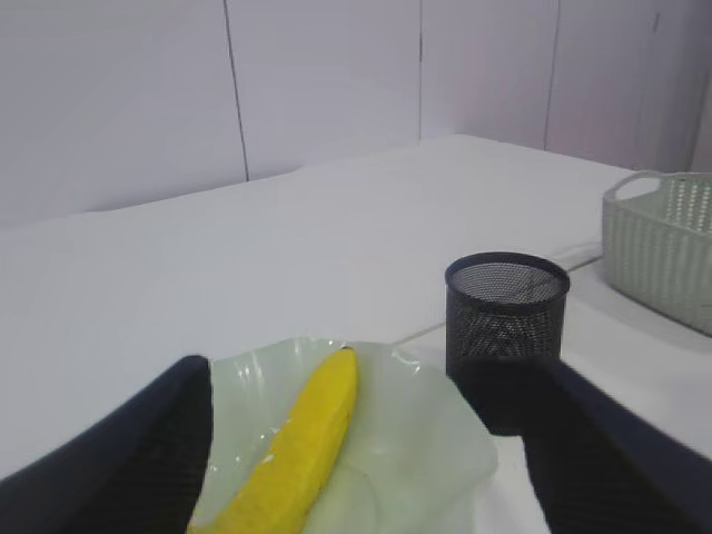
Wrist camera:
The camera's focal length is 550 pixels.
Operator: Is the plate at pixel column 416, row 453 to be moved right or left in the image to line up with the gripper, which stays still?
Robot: left
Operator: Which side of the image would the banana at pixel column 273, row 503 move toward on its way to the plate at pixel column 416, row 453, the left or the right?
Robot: right
